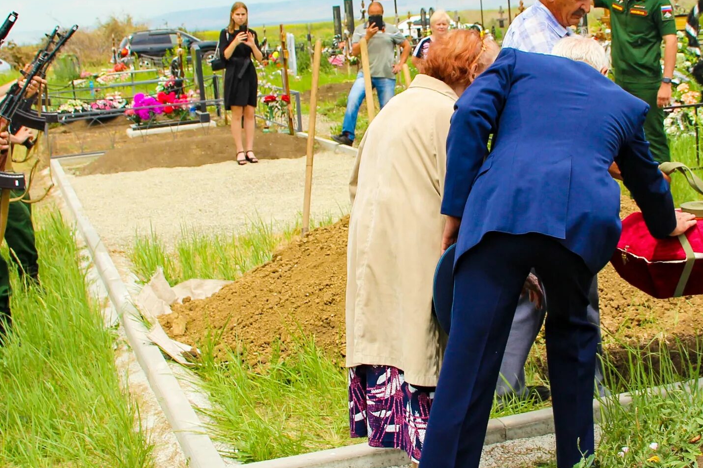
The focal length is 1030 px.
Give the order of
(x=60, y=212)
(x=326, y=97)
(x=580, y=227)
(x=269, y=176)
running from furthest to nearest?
(x=326, y=97) > (x=269, y=176) > (x=60, y=212) > (x=580, y=227)

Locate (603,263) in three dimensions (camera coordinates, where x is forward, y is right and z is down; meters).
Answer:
(3.30, 0.81, 0.09)

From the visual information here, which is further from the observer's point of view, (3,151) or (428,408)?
(3,151)

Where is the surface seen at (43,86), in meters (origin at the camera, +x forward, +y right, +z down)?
(6.12, -1.81, -0.87)

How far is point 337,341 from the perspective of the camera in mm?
5337

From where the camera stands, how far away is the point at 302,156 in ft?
46.1

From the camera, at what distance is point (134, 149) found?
15.8 meters

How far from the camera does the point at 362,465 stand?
13.7ft

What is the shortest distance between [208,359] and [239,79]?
26.8ft

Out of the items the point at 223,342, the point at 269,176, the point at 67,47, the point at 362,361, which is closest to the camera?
the point at 362,361

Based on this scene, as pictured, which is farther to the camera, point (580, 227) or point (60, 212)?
point (60, 212)

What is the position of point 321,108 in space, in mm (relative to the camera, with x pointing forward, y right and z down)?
(21116, -612, -2593)

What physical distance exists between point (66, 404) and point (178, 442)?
26.8 inches

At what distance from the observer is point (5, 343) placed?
599cm

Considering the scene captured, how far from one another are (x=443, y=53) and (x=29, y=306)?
3.47 metres

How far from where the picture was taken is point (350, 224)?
3.97 meters

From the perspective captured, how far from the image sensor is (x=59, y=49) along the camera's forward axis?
5219mm

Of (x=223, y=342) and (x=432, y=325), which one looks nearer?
(x=432, y=325)

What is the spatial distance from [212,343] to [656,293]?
2.55 metres

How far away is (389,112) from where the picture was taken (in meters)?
3.78

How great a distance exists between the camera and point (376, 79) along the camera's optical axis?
13.9 m

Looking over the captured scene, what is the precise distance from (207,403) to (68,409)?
0.64 meters

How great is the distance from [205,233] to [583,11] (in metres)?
5.32
